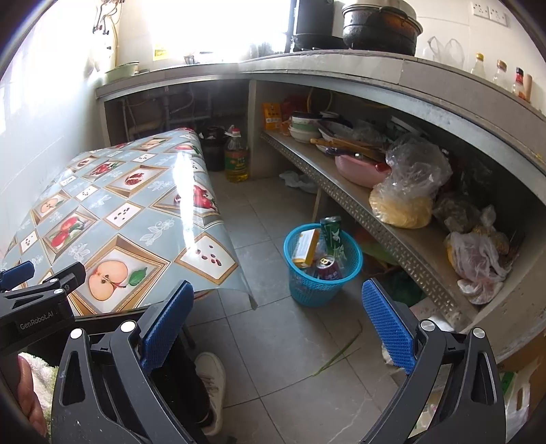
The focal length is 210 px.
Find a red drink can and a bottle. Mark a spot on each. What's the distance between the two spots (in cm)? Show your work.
Red drink can: at (327, 265), depth ≈ 59.1 cm
Bottle: at (235, 153), depth ≈ 121.0 cm
Offset in the image plane ≈ 68.3 cm
Depth offset = 121.0 - 59.1 = 61.9 cm
Straight-line distance = √(offset in the image plane² + depth offset²) = √(68.3² + 61.9²) = 92.2 cm
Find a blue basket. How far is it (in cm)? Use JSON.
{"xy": [311, 292], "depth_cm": 60.7}
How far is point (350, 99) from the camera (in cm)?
101.1
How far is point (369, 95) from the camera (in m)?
0.384
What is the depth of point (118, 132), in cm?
110.6
